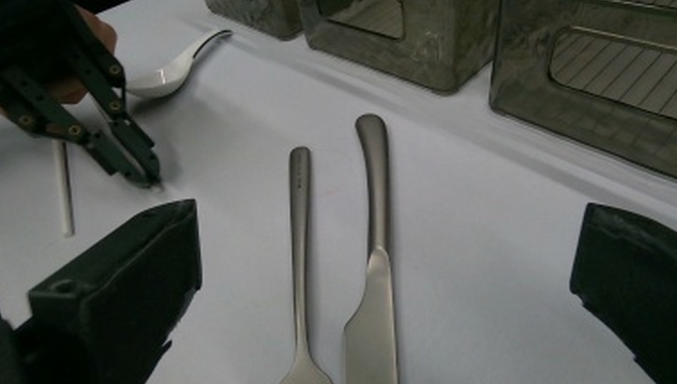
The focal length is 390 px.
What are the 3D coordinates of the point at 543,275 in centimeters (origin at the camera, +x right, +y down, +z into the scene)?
(8.8, 3.6, 16.5)

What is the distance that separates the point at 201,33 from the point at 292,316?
0.338 meters

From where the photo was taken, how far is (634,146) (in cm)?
18.6

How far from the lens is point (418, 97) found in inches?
10.24

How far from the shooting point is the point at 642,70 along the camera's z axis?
0.770ft

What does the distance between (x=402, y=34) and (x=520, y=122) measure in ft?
0.314

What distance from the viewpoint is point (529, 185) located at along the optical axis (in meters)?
0.197

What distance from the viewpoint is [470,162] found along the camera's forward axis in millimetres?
215

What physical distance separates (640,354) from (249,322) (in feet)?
0.480

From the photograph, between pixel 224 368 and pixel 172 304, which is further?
pixel 224 368

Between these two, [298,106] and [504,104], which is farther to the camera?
[298,106]

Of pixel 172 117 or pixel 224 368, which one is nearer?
pixel 224 368

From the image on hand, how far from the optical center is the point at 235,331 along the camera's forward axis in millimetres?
176

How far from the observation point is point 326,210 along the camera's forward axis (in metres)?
0.212

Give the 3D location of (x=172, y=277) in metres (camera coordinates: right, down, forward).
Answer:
(-0.033, 0.017, 0.077)

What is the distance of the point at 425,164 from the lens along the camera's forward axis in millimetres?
220

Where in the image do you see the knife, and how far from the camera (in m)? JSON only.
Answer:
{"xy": [375, 237], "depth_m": 0.193}

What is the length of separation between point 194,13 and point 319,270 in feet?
1.247
